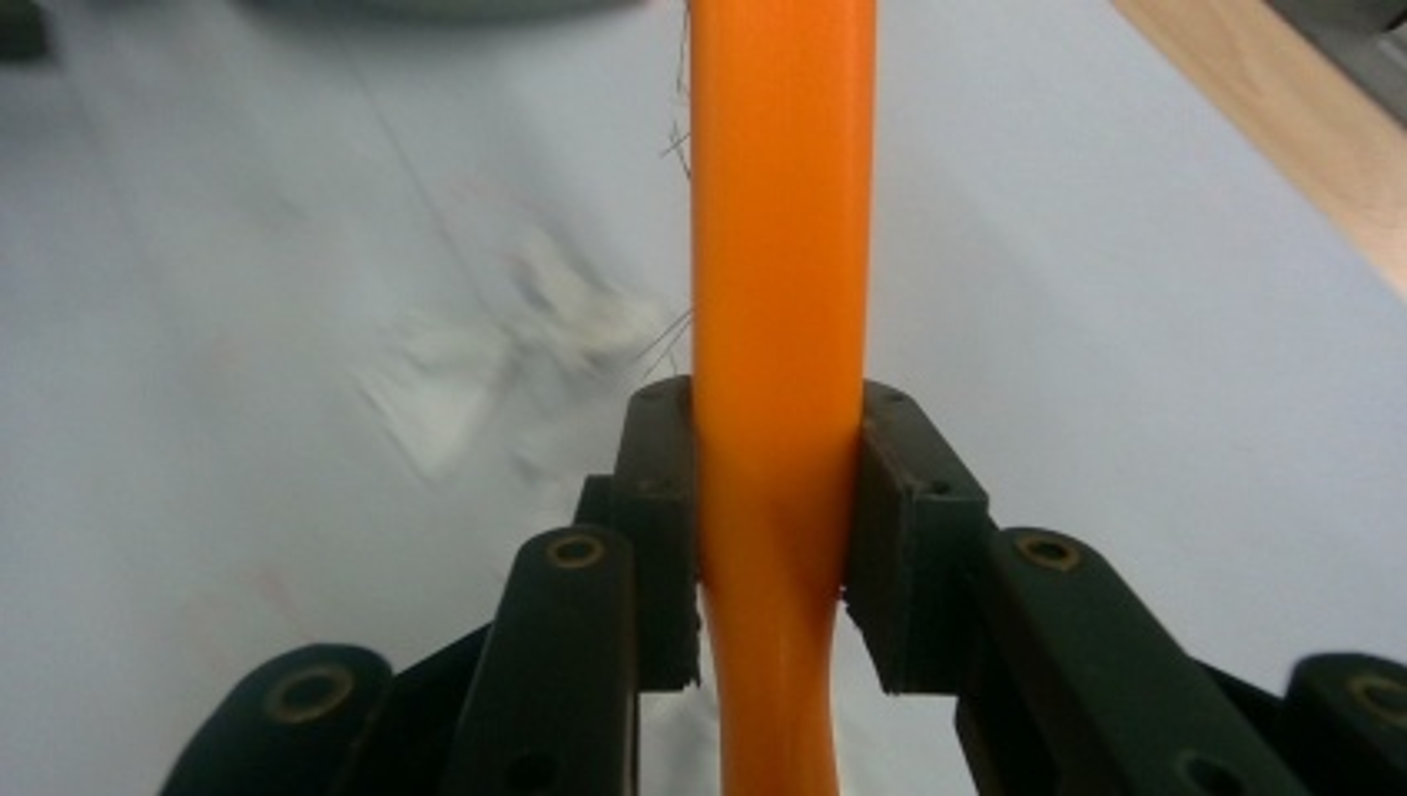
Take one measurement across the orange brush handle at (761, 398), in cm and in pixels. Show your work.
Real size ≈ 2.0 cm
Endpoints: (695, 398), (861, 398)
Apparent size = 861 - 695 = 166 px
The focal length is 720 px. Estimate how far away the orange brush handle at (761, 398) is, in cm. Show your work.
Distance from the camera = focal length × real size / apparent size = 720 × 2.0 / 166 = 8.7 cm
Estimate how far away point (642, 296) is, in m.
0.249
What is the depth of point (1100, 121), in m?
0.292
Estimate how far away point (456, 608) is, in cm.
21.1
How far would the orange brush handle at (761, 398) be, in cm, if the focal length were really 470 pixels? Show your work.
Distance from the camera = focal length × real size / apparent size = 470 × 2.0 / 166 = 5.7 cm
